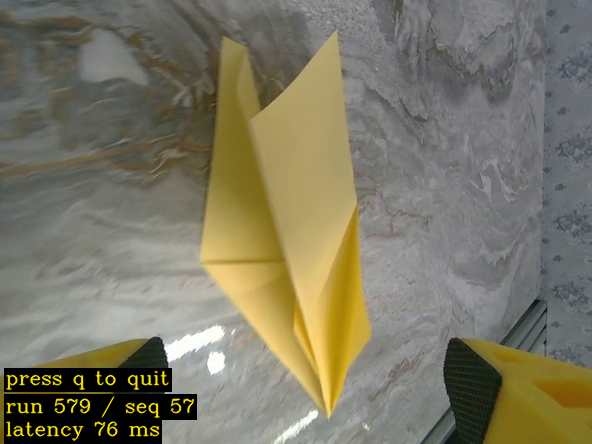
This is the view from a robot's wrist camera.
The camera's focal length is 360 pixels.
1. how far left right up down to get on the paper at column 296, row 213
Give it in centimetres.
0.3 to the left and 1.6 up
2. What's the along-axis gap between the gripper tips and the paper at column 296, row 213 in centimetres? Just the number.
5.6
